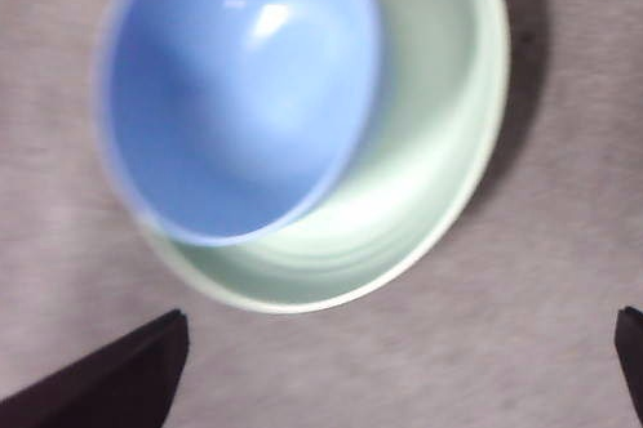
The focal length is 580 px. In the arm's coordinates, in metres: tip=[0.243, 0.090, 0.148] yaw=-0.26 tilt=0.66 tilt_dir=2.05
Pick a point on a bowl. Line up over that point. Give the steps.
Bowl: pixel (238, 61)
Going straight down, the gripper lands at: (544, 290)
Offset right in the picture ~ -0.148 m
Offset up in the picture ~ 0.109 m
Picture right, in the arm's axes = (cos(yaw), sin(yaw)) = (cos(-0.26), sin(-0.26)) = (0.966, -0.257)
Picture up, in the arm's axes = (-sin(yaw), cos(yaw)) = (0.257, 0.966)
Move = offset right * picture right + offset up * picture up = -0.148 * (0.966, -0.257) + 0.109 * (0.257, 0.966) = (-0.115, 0.143) m
New position = tip + move = (0.243, 0.090) + (-0.115, 0.143) = (0.128, 0.233) m
Distance to move = sqrt((-0.115)**2 + 0.143**2) = 0.184 m
Lined up before the move (within 0.02 m)? 0.184 >= 0.02, so no
